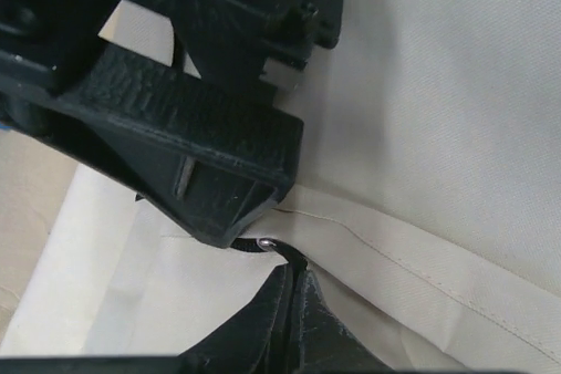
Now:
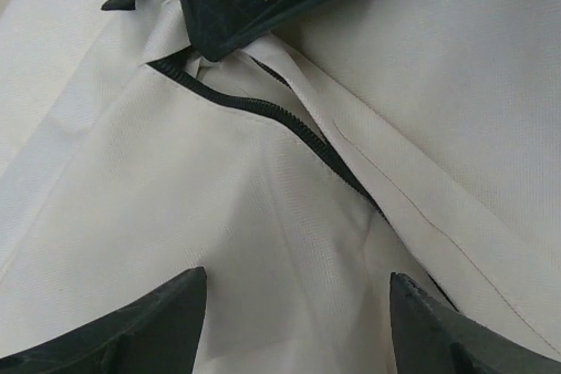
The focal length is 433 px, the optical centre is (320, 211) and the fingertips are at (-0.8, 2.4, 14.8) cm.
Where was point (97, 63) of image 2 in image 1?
[142, 233]
